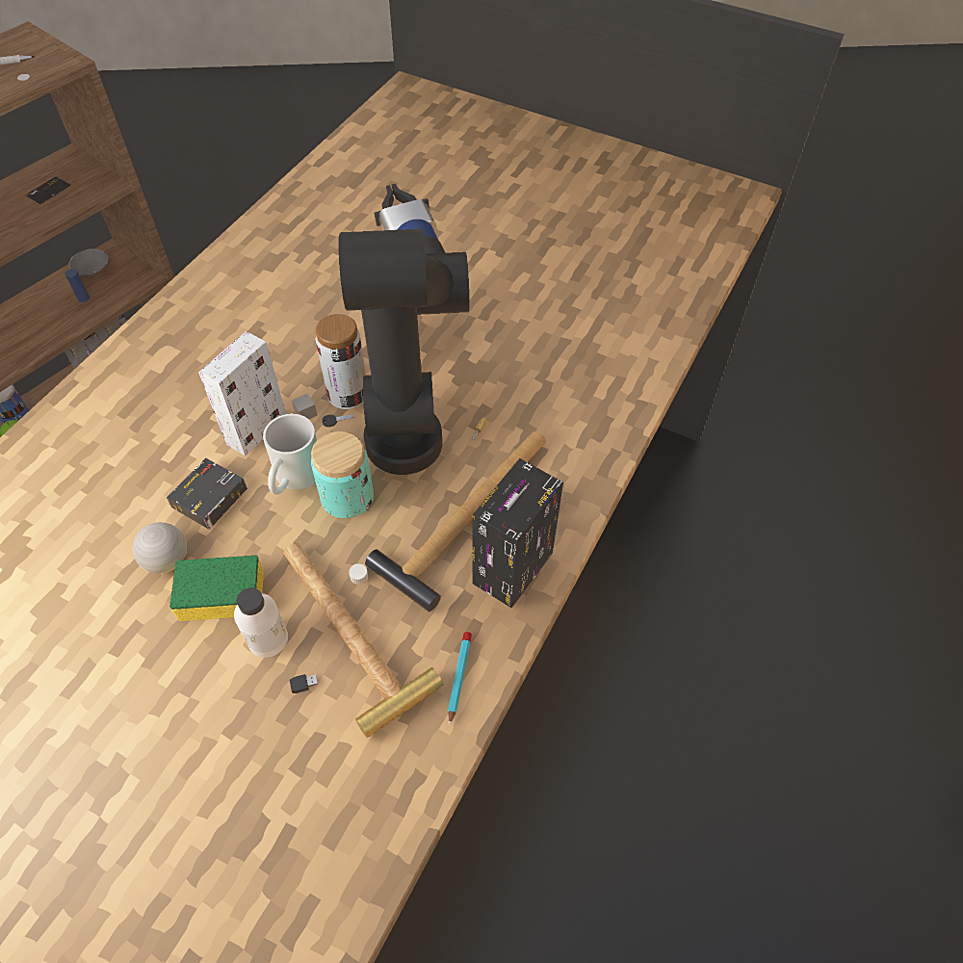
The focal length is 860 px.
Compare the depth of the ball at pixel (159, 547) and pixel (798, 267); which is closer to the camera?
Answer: ball at pixel (159, 547)
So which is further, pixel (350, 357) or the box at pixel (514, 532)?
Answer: pixel (350, 357)
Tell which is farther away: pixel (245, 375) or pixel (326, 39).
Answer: pixel (326, 39)
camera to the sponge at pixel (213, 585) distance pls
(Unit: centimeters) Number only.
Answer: 109.5
